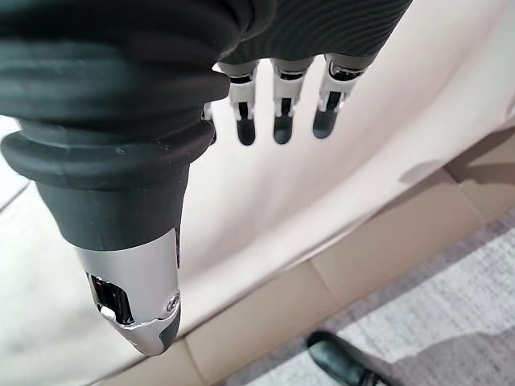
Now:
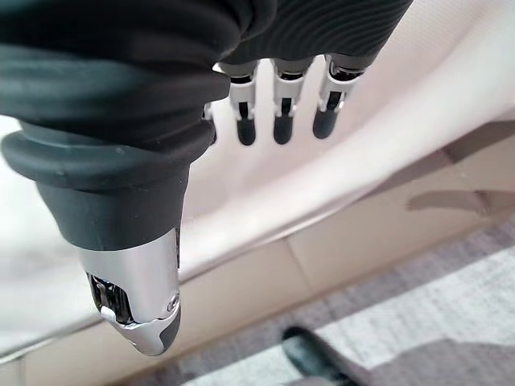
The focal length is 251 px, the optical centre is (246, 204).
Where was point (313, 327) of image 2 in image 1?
[334, 330]
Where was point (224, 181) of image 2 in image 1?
[253, 220]
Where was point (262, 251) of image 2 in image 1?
[289, 273]
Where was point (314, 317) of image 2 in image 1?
[334, 320]
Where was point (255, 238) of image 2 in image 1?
[282, 263]
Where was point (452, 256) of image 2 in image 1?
[452, 248]
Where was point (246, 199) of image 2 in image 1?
[273, 232]
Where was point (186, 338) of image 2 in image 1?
[225, 362]
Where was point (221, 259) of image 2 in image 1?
[253, 285]
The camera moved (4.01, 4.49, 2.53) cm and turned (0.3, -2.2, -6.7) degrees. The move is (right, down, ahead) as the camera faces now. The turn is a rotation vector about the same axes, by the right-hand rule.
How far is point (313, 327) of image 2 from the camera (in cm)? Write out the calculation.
Match in image 1: (334, 330)
Lens distortion: small
With the camera's turn undone = (334, 330) rotated by (-0.3, 2.2, 6.7) degrees = (329, 343)
Parallax in x = 329 - 313 = 16 px
Pixels from centre = 329 - 246 = 83 px
Depth = (focal length × move right - pixels from centre × move ahead) / parallax = (251 × 4.01 - 83 × 2.53) / 16 = (1006.51 - 209.99) / 16 = 796.52 / 16 = 49.8 cm
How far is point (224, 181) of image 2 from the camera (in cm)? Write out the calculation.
Match in image 1: (253, 220)
Lens distortion: small
With the camera's turn undone = (253, 220) rotated by (-0.3, 2.2, 6.7) degrees = (261, 223)
Parallax in y = 223 - 181 = 42 px
Pixels from centre = 223 - 204 = 19 px
Depth = (focal length × move down - pixels from centre × move ahead) / parallax = (251 × 4.49 - 19 × 2.53) / 42 = (1126.99 - 48.07) / 42 = 1078.92 / 42 = 25.7 cm
